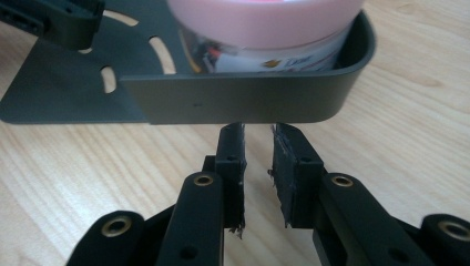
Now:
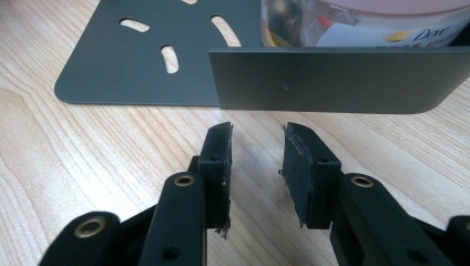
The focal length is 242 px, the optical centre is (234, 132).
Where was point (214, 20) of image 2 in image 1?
[152, 41]
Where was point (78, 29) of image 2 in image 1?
[23, 51]
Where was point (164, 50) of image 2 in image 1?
[104, 71]
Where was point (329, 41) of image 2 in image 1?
[224, 68]
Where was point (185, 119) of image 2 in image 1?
[118, 134]
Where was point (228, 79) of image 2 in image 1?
[146, 100]
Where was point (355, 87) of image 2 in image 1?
[254, 103]
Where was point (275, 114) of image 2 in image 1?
[197, 127]
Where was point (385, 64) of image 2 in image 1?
[269, 86]
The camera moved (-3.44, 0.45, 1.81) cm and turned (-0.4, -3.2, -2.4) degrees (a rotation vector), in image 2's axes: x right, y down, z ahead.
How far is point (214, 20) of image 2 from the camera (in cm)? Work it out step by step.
Match in image 1: (152, 41)
Lens distortion: small
Corrected for the turn = (152, 41) rotated by (0.4, 3.2, 2.4) degrees = (170, 38)
Disparity in x = 170 - 214 = -44 px
Pixels from centre = 170 - 234 = -64 px
Depth = (focal length × move right - pixels from centre × move ahead) / disparity = (242 × (-3.44) - (-64) × 1.81) / (-44) = (-832.48 - (-115.84)) / (-44) = -716.64 / (-44) = 16.3 cm
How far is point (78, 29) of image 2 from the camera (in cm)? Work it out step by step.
Match in image 1: (23, 51)
Lens distortion: small
Corrected for the turn = (23, 51) rotated by (0.4, 3.2, 2.4) degrees = (49, 45)
Disparity in x = 49 - 78 = -29 px
Pixels from centre = 49 - 234 = -185 px
Depth = (focal length × move right - pixels from centre × move ahead) / disparity = (242 × (-3.44) - (-185) × 1.81) / (-29) = (-832.48 - (-334.85)) / (-29) = -497.63 / (-29) = 17.2 cm
